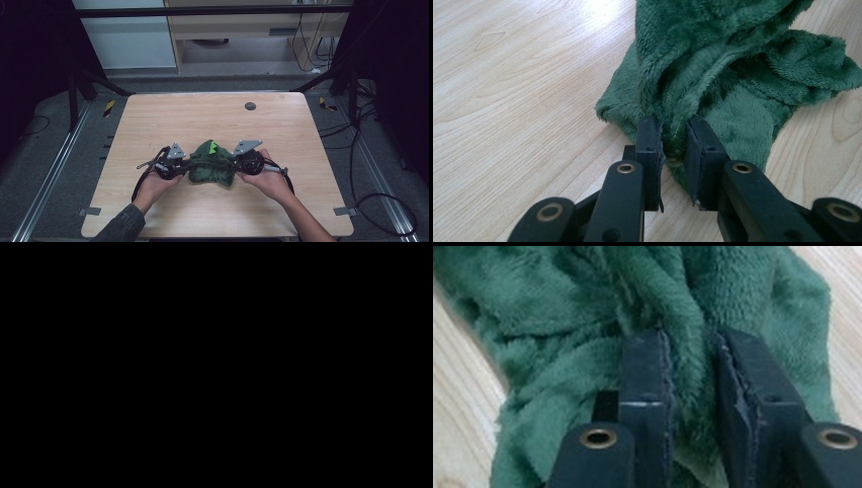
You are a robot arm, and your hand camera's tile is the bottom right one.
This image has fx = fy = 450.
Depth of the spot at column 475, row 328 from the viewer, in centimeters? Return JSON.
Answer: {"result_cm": 17.5}
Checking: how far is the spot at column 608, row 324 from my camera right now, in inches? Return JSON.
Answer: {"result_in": 6.6}
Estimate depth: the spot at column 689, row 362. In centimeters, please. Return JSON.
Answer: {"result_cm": 10.1}
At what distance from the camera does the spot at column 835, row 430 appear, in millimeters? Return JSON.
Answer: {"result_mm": 71}
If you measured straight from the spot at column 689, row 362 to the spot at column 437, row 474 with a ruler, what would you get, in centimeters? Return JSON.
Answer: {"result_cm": 11.0}
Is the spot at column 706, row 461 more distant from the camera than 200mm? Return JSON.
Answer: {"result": false}
